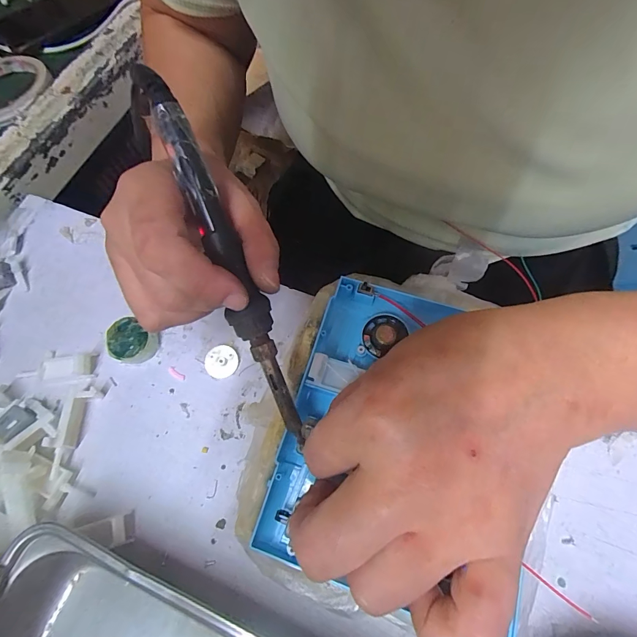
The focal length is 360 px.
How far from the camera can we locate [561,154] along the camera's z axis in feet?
0.556

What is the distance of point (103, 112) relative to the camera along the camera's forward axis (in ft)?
1.286

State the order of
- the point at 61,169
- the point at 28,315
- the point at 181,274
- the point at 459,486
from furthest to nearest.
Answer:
the point at 61,169
the point at 28,315
the point at 181,274
the point at 459,486

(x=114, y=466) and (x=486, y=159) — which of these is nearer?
(x=486, y=159)

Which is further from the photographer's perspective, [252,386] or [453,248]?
[453,248]

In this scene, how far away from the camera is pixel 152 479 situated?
0.784ft

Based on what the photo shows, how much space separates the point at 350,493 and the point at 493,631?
56 mm

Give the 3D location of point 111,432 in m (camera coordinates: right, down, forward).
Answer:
(-0.145, 0.080, 0.252)

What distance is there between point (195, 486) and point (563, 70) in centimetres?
29.3

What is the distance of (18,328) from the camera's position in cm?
28.4

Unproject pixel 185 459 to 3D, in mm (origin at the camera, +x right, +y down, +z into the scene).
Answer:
(-89, 95, 242)

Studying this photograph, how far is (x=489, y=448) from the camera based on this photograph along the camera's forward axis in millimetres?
119

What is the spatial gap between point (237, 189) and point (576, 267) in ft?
1.076

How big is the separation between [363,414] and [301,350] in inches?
4.04

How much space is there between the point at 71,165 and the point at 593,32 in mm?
440

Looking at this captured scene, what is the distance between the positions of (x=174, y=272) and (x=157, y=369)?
14.5 centimetres

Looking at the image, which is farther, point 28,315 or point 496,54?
point 28,315

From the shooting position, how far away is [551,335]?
0.135 meters

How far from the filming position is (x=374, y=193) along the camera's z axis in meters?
0.251

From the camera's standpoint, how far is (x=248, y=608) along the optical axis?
8.21 inches

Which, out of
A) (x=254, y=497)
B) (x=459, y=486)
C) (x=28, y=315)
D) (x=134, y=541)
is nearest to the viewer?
(x=459, y=486)

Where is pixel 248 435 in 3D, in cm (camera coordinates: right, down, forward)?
(-4.8, 8.0, 24.6)

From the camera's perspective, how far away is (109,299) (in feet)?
0.958
